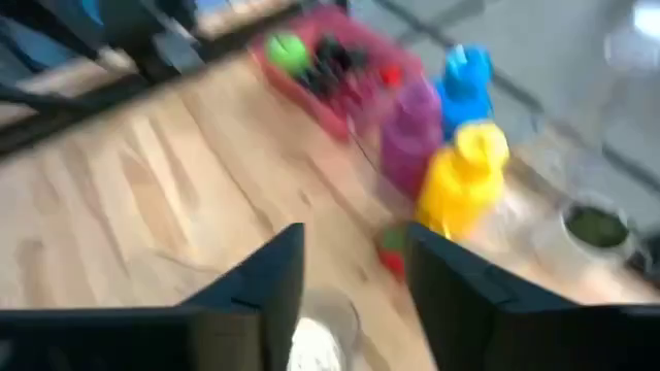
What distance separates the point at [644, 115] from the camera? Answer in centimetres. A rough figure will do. About 163 cm.
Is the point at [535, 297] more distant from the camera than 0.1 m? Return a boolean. False
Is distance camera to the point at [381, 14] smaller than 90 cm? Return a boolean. False
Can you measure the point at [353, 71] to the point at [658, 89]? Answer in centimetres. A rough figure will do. About 202 cm.
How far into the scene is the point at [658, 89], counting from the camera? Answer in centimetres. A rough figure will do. About 171 cm.
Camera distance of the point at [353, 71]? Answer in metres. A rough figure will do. About 0.59 m.
